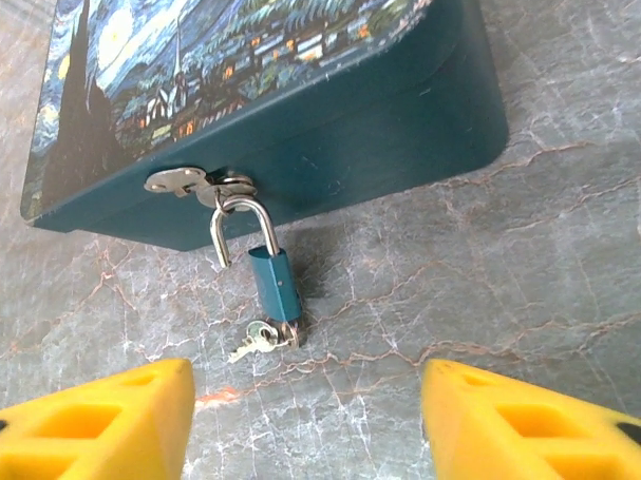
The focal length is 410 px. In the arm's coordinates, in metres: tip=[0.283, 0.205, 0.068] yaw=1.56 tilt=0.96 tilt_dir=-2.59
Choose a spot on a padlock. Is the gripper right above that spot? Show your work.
Padlock: pixel (277, 280)
Where the gripper would land: (408, 371)
Gap right in the image ≈ -0.036 m
Gap up in the image ≈ 0.031 m
Image right, in the arm's axes = (cos(yaw), sin(yaw)) = (cos(1.56), sin(1.56)) = (0.011, 1.000)
Image up, in the arm's axes = (-sin(yaw), cos(yaw)) = (-1.000, 0.011)
Move = gap right × image right + gap up × image up = -0.036 × (0.011, 1.000) + 0.031 × (-1.000, 0.011) = (-0.031, -0.036) m
New position = tip + move = (0.283, 0.205) + (-0.031, -0.036) = (0.252, 0.169) m
Length of the move = √((-0.031)² + (-0.036)²) = 0.048 m
Lined up (within 0.02 m)? 0.048 ≥ 0.02, so no
